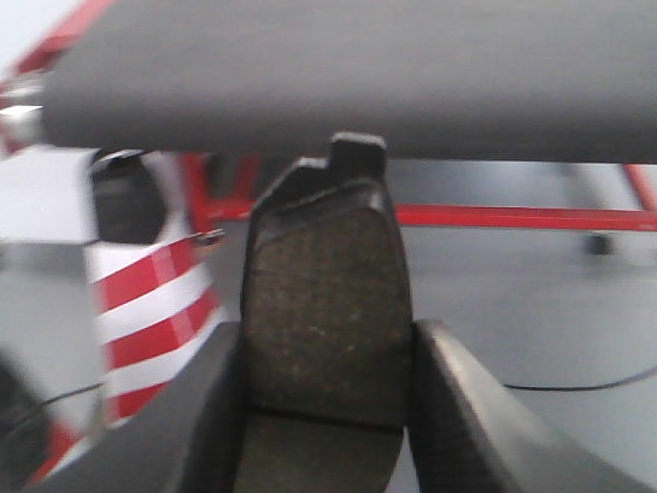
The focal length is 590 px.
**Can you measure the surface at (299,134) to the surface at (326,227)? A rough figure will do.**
approximately 62 cm

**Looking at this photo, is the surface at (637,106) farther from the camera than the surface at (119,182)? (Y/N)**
N

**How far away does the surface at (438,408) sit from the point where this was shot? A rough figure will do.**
approximately 10 cm

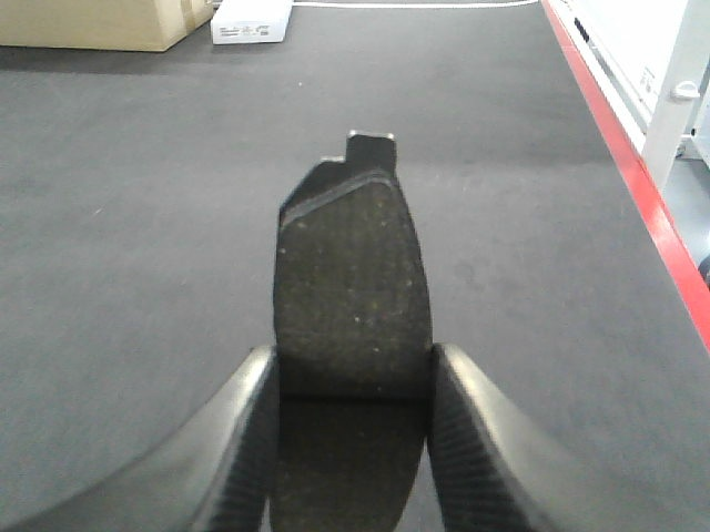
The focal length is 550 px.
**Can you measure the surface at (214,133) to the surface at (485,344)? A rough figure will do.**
approximately 51 cm

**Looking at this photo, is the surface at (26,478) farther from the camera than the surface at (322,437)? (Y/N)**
Y

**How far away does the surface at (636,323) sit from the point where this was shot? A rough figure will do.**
approximately 47 cm

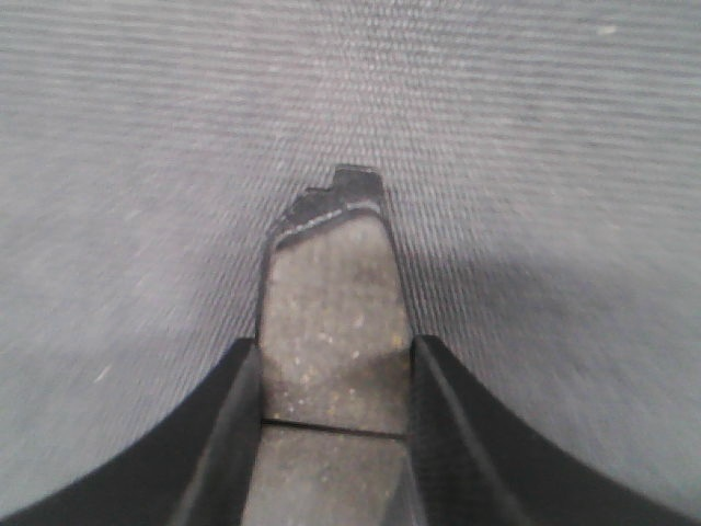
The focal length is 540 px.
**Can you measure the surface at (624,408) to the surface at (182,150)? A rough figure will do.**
approximately 13 cm

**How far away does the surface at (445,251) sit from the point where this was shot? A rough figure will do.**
approximately 13 cm

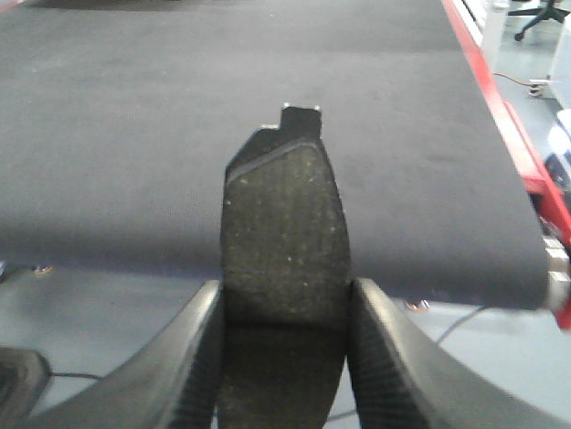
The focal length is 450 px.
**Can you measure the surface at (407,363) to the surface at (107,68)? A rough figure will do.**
approximately 95 cm

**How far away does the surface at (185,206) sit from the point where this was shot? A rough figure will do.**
approximately 55 cm

